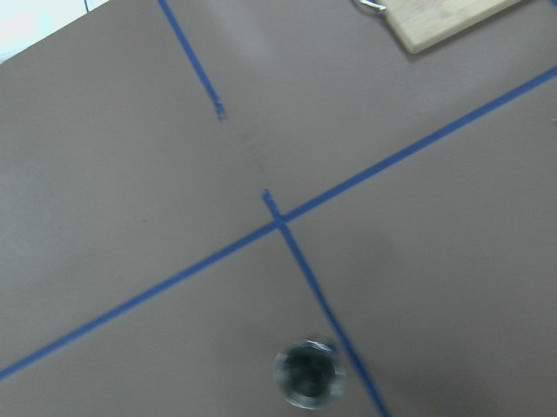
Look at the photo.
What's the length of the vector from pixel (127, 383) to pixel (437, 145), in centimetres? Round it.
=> About 43 centimetres.
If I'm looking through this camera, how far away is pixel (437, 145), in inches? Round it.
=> That's 17 inches.
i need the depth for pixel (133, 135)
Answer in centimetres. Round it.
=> Somewhere near 51 centimetres.
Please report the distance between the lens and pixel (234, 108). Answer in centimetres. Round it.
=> Approximately 49 centimetres.
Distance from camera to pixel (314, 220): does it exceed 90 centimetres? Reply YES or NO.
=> NO.
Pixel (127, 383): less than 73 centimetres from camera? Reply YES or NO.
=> YES.
